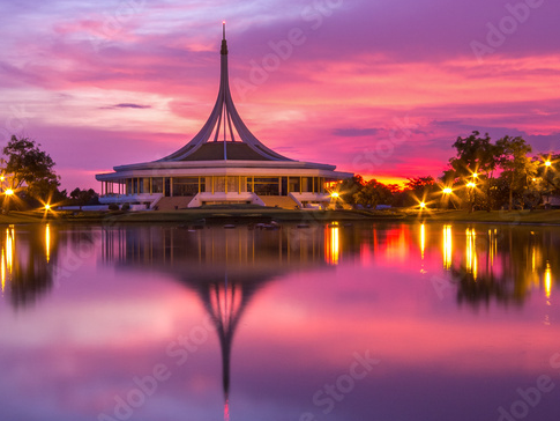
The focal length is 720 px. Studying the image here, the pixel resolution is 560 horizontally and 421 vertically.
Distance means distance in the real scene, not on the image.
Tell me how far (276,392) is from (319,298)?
644 centimetres

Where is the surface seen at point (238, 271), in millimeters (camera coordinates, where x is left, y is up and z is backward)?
(1069, -1536, -18227)

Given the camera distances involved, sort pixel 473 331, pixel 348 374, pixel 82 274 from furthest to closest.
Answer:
pixel 82 274
pixel 473 331
pixel 348 374

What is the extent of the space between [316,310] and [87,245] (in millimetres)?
20911

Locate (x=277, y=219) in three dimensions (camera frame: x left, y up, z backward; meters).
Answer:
(0.31, -0.83, -67.64)

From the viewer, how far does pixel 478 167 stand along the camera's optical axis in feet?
239

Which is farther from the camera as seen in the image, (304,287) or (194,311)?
(304,287)

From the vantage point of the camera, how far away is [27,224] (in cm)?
6393

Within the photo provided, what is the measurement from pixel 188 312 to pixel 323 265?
950cm

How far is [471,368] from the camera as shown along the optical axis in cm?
782

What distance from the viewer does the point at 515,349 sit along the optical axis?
8.76m

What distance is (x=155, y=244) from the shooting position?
31358 millimetres

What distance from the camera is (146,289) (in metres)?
14.4

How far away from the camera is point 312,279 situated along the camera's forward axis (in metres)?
16.6

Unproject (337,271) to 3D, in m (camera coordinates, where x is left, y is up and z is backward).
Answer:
(-1.45, -1.56, -18.67)

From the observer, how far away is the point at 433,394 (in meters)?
6.75

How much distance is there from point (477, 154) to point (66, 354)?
67180 millimetres

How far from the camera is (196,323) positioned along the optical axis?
10390mm

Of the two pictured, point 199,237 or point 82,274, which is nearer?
point 82,274

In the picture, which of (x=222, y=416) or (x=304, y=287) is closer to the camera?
(x=222, y=416)

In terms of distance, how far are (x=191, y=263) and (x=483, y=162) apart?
55.6 metres

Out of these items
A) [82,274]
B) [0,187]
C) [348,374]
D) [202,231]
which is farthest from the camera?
[0,187]

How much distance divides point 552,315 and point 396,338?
10.7ft
